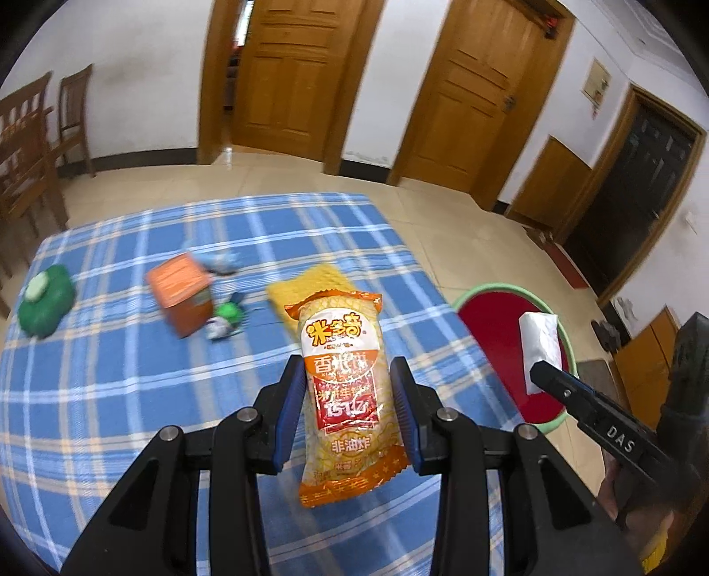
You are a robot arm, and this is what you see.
1. Determine the distance from the spot seen at [346, 401] to point [223, 273].
~0.210 m
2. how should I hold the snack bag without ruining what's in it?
Grip it gently with low force so the contents don't get crushed.
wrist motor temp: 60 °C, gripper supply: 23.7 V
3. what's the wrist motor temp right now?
The wrist motor is at 60 °C.
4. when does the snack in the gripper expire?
can't tell from the photo
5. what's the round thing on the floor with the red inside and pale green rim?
looks like a basin or tub
